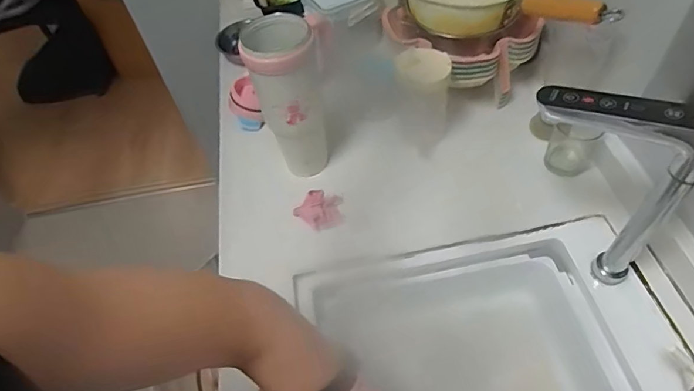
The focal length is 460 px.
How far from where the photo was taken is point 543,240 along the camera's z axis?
644 millimetres

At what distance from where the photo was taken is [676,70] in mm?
539

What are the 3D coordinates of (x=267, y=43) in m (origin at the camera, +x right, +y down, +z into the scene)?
(-0.108, -0.209, 0.632)

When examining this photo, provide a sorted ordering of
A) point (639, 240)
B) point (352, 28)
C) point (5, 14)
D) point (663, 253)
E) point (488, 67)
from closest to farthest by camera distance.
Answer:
point (639, 240), point (663, 253), point (488, 67), point (352, 28), point (5, 14)

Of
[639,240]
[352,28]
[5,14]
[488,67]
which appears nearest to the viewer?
[639,240]

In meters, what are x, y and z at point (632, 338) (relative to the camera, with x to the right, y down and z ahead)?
(0.357, 0.179, 0.564)

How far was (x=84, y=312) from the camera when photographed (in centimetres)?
25.0

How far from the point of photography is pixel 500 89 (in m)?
0.762

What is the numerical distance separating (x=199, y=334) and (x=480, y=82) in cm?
60.5

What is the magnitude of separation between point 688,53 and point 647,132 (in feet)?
0.603

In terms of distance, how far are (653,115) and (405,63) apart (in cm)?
34.5

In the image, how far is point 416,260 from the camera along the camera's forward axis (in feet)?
2.123

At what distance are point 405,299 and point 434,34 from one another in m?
0.418

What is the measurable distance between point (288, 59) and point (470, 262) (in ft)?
1.222

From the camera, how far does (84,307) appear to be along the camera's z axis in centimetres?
24.9

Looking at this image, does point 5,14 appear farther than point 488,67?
Yes

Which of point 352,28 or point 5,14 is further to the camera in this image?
point 5,14

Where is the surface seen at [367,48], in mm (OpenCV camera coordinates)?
(40, -284, 883)

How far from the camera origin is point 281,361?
376 millimetres

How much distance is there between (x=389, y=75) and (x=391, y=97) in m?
0.038

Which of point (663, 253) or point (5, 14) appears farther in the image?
point (5, 14)

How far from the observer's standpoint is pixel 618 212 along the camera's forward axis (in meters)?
0.647

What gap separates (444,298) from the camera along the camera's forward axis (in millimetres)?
676
